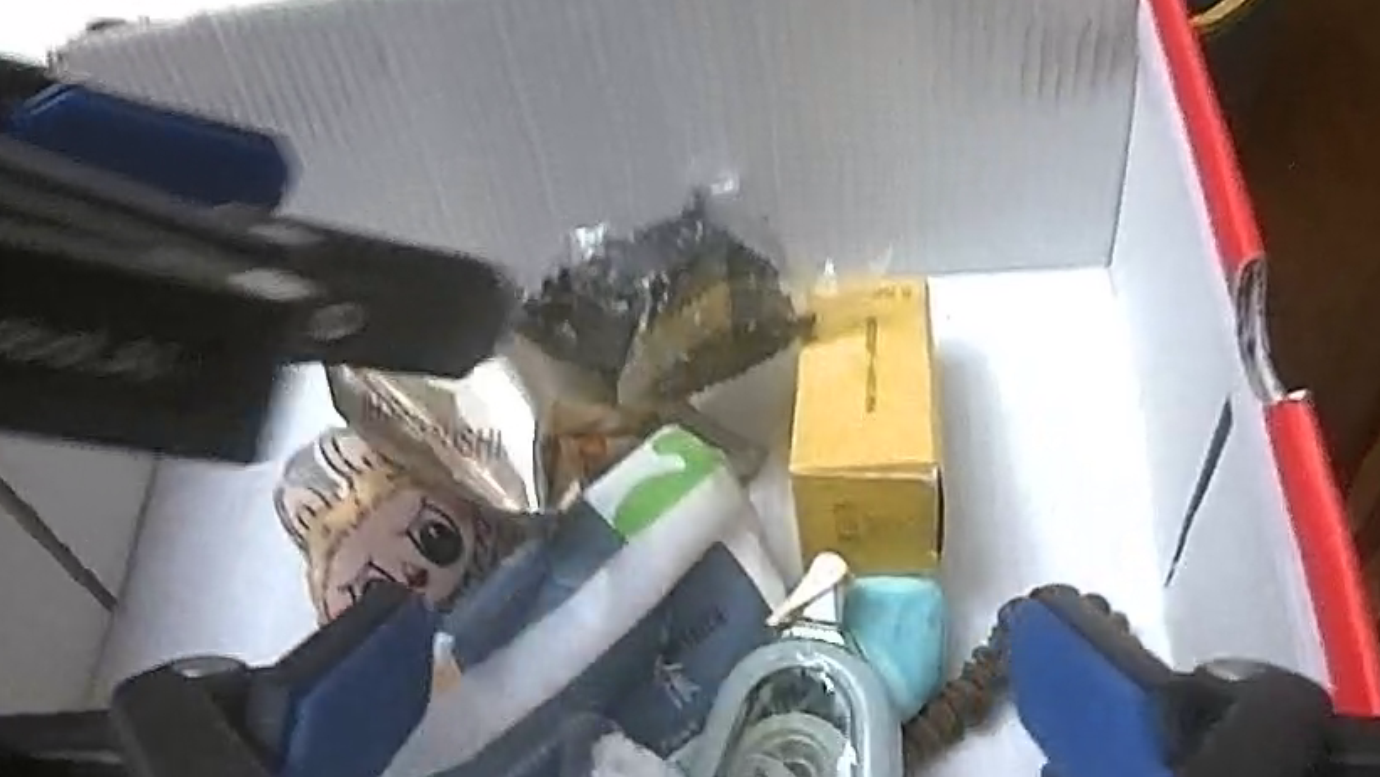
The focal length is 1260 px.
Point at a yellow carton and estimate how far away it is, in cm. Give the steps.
Position in the image: (868, 424)
Opposite edges: (790, 427), (942, 427)
Apparent size = 942 - 790 = 152 px
Real size ≈ 3.2 cm
Distance = focal length × real size / apparent size = 1260 × 3.2 / 152 = 26.5 cm
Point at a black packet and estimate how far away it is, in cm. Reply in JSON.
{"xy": [666, 290], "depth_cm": 26.9}
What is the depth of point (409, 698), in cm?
12.2
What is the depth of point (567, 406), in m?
0.260
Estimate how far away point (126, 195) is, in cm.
12.4
